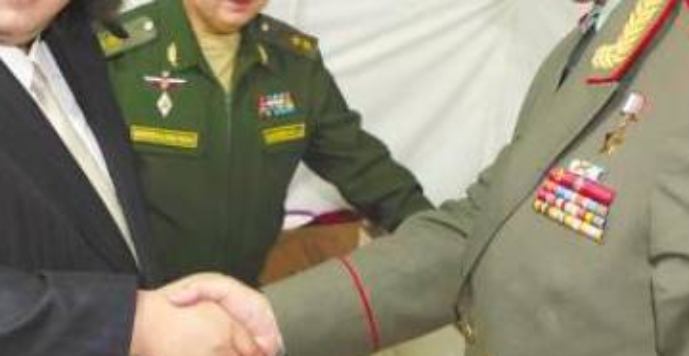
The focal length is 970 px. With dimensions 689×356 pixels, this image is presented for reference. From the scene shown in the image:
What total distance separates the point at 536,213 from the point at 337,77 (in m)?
2.44

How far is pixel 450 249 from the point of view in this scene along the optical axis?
1952 mm

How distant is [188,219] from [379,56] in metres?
1.20

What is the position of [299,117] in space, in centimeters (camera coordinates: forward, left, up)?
(308, 15, 19)

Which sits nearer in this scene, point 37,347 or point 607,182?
point 607,182

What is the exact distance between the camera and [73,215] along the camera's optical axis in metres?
1.59

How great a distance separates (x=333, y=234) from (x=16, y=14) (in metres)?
1.80

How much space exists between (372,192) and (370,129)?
689 millimetres

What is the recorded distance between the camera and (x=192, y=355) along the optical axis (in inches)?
67.3

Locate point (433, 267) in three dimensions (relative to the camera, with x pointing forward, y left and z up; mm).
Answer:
(1935, -165, -169)

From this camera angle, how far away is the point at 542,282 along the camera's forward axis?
1.33 metres

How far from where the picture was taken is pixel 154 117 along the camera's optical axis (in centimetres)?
293

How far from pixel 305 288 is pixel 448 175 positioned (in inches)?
86.3

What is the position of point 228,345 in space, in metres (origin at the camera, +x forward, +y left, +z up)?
(1.78, 0.21, -0.30)

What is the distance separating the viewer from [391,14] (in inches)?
148

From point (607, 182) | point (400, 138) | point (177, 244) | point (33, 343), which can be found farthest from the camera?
point (400, 138)

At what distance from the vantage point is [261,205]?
3.03 meters

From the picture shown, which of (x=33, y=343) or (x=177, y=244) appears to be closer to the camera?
(x=33, y=343)

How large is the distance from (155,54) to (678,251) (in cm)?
212

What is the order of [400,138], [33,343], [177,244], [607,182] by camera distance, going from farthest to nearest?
[400,138] → [177,244] → [33,343] → [607,182]

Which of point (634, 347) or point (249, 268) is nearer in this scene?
point (634, 347)

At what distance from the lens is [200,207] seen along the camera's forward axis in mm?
2927

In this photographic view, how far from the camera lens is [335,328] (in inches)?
72.9
